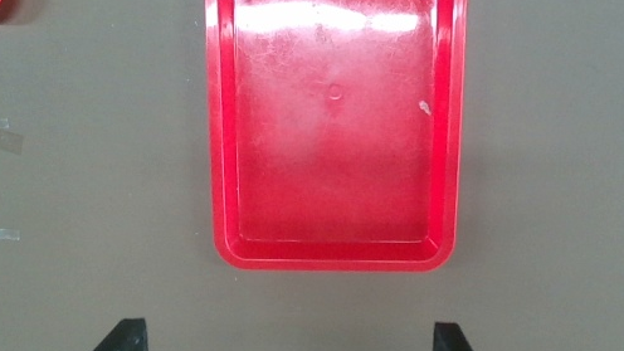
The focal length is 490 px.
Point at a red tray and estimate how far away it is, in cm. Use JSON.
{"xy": [337, 50], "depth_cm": 52.7}
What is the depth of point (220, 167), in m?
0.523
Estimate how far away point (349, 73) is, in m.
0.530
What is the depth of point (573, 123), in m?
0.532
